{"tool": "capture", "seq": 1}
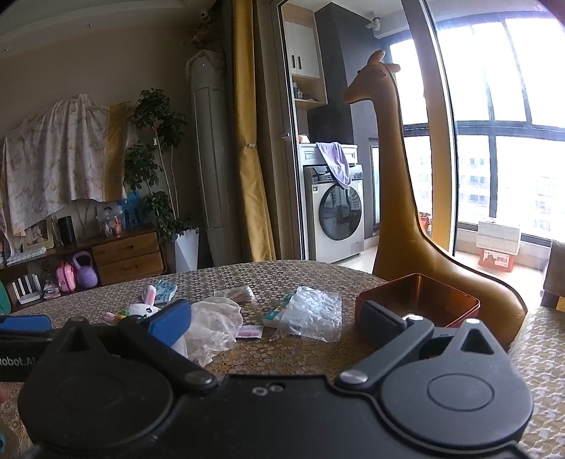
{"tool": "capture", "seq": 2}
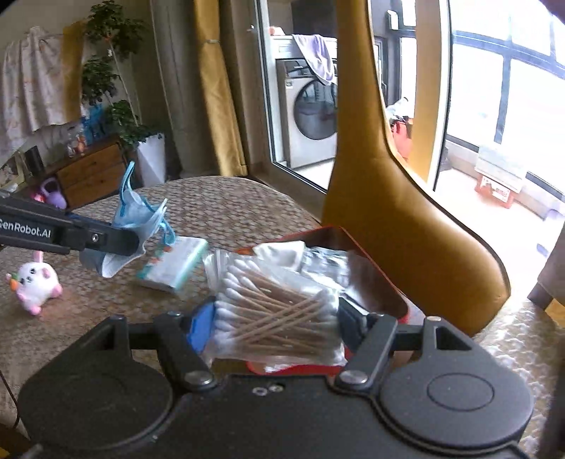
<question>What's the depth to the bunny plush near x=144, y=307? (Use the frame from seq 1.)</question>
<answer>0.5 m</answer>
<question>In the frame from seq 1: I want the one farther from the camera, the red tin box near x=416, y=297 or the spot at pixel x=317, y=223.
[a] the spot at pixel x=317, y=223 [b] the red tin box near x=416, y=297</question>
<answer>[a]</answer>
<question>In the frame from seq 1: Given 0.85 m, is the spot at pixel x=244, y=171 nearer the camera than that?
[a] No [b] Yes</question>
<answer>[a]</answer>
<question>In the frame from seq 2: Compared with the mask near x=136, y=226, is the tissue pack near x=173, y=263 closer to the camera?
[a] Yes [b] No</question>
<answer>[b]</answer>
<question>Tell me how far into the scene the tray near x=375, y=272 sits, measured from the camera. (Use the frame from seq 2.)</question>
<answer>0.3 m</answer>
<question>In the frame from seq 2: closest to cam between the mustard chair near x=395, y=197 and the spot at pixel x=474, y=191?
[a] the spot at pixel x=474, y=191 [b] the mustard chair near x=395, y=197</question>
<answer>[b]</answer>
